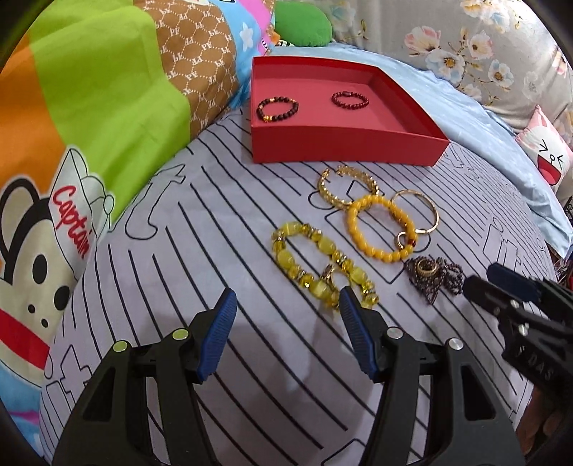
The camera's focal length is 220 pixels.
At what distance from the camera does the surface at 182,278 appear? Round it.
0.14 m

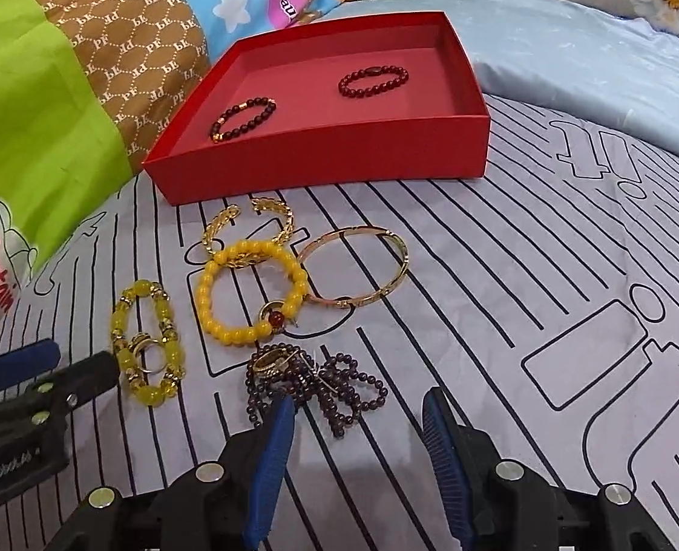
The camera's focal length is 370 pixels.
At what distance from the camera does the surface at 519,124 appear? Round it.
0.29 m

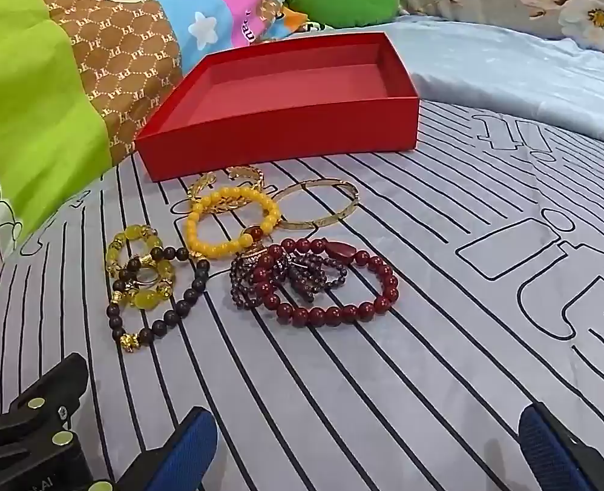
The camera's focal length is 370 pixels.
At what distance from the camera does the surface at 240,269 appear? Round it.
0.20 m

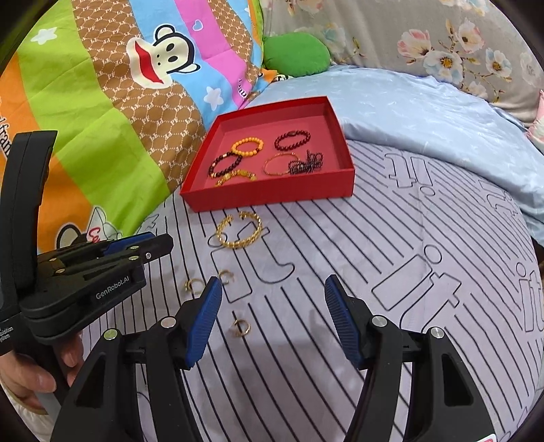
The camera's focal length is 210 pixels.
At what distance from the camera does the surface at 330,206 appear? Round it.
0.27 m

